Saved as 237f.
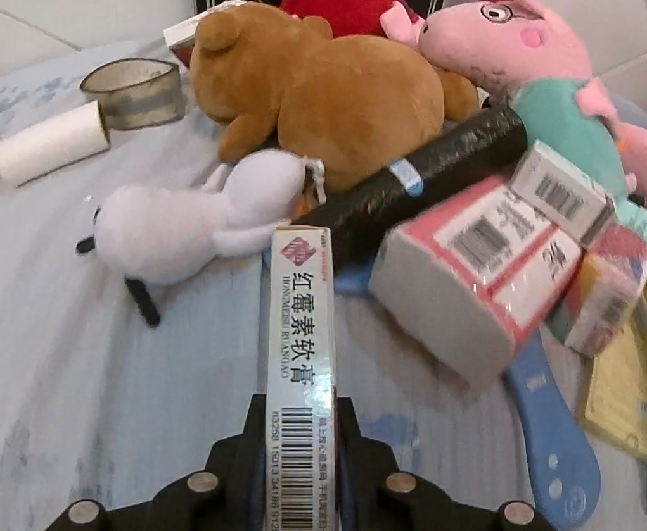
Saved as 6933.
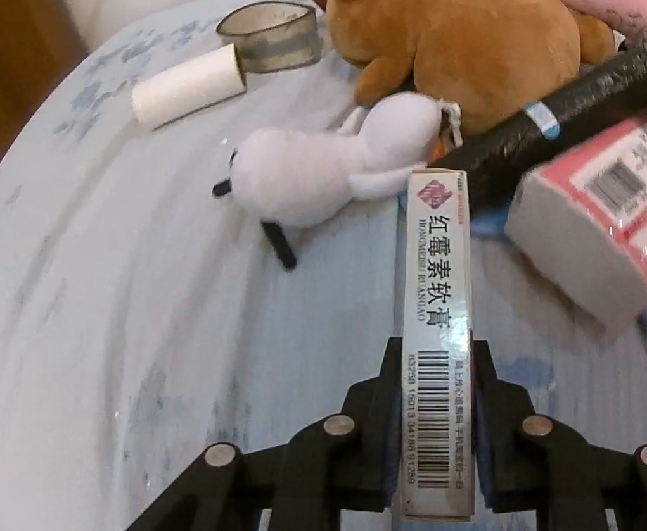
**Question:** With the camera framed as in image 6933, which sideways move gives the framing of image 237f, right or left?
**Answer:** Right.

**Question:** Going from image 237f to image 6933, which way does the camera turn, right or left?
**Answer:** Left.

